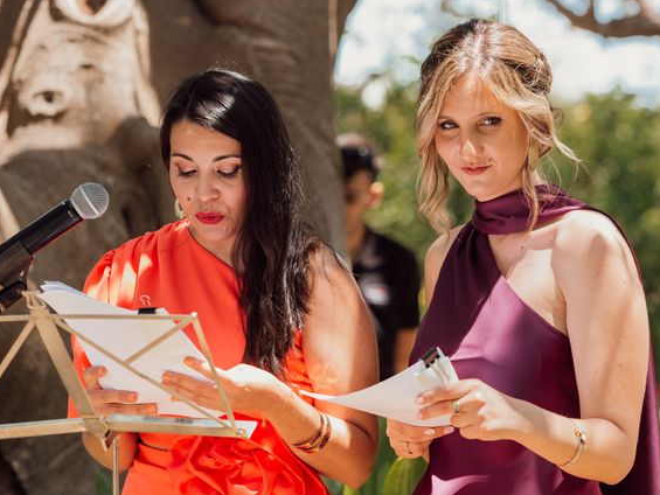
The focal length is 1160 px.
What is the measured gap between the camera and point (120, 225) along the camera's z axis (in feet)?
13.9

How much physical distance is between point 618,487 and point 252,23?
282 cm

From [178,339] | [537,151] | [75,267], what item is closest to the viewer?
[178,339]

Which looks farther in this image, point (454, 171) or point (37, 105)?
point (37, 105)

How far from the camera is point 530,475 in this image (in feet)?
7.36

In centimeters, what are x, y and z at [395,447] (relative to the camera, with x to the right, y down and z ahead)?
(13, 41, 236)

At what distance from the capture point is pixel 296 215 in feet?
8.48

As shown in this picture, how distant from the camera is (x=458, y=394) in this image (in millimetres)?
1990

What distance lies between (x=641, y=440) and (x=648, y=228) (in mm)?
8047

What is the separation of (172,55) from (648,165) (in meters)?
6.74

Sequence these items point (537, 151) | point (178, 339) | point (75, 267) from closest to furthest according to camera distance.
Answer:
point (178, 339) → point (537, 151) → point (75, 267)

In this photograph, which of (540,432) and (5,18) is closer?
(540,432)

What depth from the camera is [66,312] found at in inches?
82.3

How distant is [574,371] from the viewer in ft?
7.43

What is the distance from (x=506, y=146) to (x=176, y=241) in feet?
2.65

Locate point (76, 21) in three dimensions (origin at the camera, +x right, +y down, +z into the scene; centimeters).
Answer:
(-95, -85, 434)

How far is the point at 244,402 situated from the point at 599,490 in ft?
2.37

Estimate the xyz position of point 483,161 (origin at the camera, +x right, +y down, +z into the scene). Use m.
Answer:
(0.31, -0.17, 2.34)

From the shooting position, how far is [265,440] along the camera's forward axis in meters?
2.47

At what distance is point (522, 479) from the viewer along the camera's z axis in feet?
7.36

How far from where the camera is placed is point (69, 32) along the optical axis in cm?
434

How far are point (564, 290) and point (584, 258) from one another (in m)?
0.07

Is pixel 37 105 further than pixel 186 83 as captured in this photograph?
Yes
